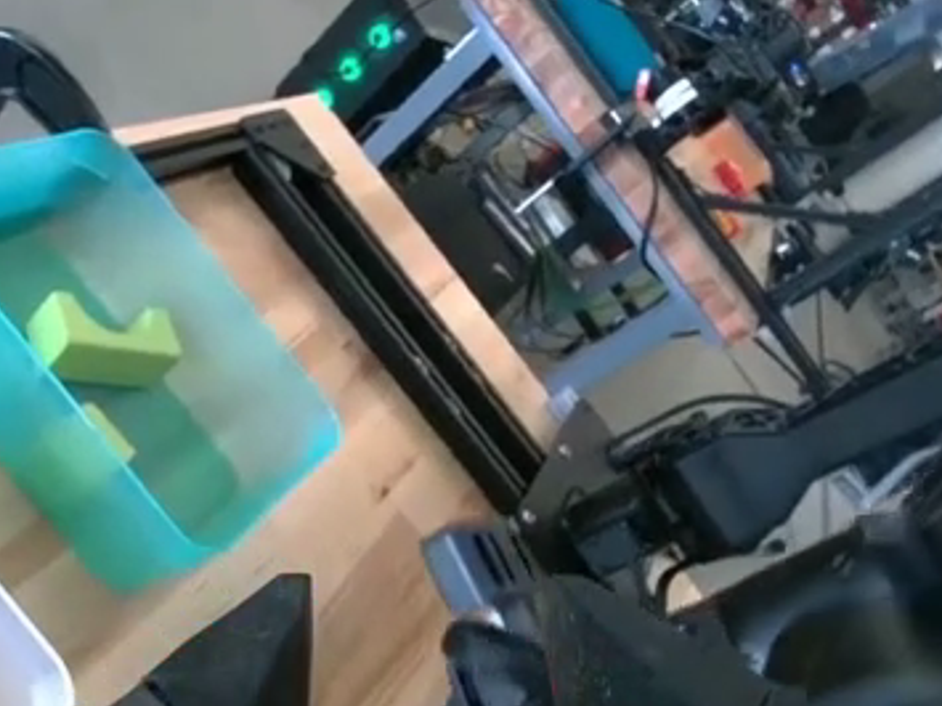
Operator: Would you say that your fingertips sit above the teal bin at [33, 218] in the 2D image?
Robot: No.
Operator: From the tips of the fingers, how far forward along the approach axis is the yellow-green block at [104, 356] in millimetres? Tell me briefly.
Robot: 284 millimeters forward.
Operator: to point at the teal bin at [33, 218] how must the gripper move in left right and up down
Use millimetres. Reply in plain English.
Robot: Needs 172 millimeters left and 28 millimeters up to point at the teal bin.
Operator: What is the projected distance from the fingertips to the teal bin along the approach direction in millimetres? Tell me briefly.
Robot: Approximately 332 millimeters.
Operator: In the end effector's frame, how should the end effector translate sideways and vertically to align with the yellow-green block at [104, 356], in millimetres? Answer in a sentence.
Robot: The sideways and vertical offset from the gripper's axis to the yellow-green block at [104, 356] is 130 millimeters left and 29 millimeters down.
